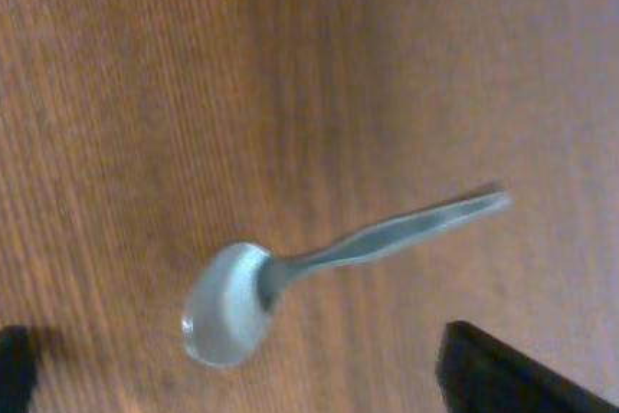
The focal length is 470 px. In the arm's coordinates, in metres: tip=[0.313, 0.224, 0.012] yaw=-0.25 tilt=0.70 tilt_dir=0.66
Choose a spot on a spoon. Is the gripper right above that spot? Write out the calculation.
Spoon: pixel (246, 277)
Spot straight below the gripper: (187, 323)
Error right in the image ≈ 0.017 m
Error up in the image ≈ 0.011 m
Image right, in the arm's axes = (cos(yaw), sin(yaw)) = (cos(-0.25), sin(-0.25)) = (0.969, -0.247)
Image up, in the arm's axes = (-sin(yaw), cos(yaw)) = (0.247, 0.969)
Move = error right × image right + error up × image up = 0.017 × (0.969, -0.247) + 0.011 × (0.247, 0.969) = (0.019, 0.006) m
New position = tip + move = (0.313, 0.224) + (0.019, 0.006) = (0.332, 0.230) m
Distance to move = √(0.019² + 0.006²) = 0.01992 m
Lined up (within 0.02 m)? 0.01992 < 0.02, so yes
